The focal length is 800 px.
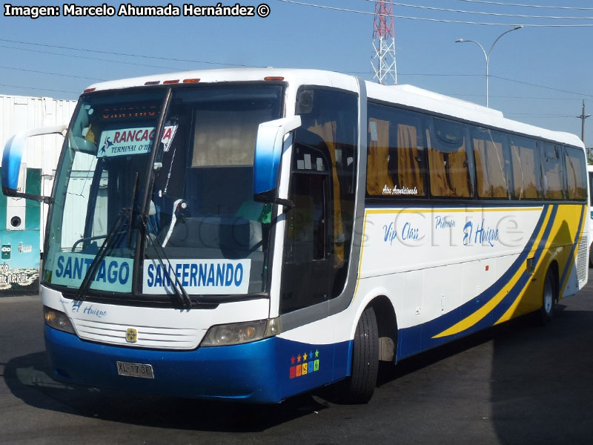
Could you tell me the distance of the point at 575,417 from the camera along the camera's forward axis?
7.30m

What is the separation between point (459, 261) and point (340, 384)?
3.04 metres

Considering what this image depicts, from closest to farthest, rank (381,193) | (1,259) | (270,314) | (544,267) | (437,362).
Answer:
(270,314) < (381,193) < (437,362) < (544,267) < (1,259)

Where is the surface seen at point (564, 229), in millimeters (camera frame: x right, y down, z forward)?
(4798, 126, 14242)

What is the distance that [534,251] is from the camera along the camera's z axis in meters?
12.9

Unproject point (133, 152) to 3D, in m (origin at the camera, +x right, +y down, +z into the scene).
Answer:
(-1.40, -0.60, 6.80)

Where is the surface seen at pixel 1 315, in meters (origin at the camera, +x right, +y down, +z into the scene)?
(-5.28, 1.66, 14.21)

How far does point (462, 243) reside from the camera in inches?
401

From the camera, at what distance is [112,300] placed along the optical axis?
21.3ft

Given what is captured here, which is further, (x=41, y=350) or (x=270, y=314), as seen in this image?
(x=41, y=350)

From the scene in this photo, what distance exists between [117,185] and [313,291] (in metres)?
1.91

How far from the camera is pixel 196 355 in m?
6.21

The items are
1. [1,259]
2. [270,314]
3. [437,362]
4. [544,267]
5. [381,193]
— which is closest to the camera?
[270,314]

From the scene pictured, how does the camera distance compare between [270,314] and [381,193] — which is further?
[381,193]

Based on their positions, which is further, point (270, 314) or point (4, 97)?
point (4, 97)

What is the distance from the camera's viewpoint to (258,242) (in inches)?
249

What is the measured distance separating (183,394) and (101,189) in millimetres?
1945

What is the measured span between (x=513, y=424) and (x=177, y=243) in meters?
3.41

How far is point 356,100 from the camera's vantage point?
778 cm

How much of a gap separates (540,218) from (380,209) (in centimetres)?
576

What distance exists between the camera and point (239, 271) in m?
6.22

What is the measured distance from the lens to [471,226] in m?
10.4

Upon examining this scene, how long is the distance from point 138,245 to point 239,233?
0.83m
